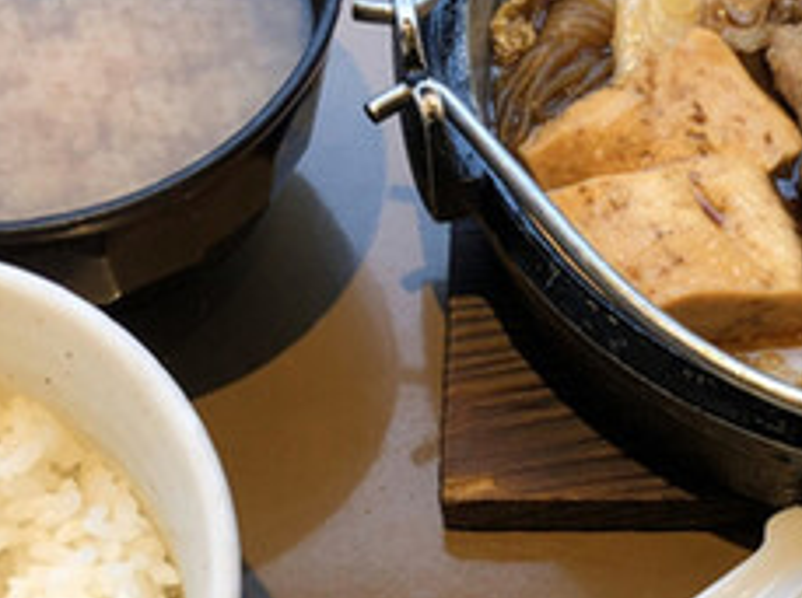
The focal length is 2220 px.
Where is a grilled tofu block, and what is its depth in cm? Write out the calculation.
Location: (667, 117)
Opposite edges: (520, 148), (772, 99)
Size in pixels = sqrt((772 - 520)**2 + (148 - 99)**2) = 257 px
Physical size ~ 4.6 cm
Distance = focal length * physical size / size in pixels = 2220 * 4.6 / 257 = 39.7 cm
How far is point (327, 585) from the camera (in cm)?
37.8
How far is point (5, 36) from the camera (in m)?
0.393
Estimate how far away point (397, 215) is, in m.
0.416
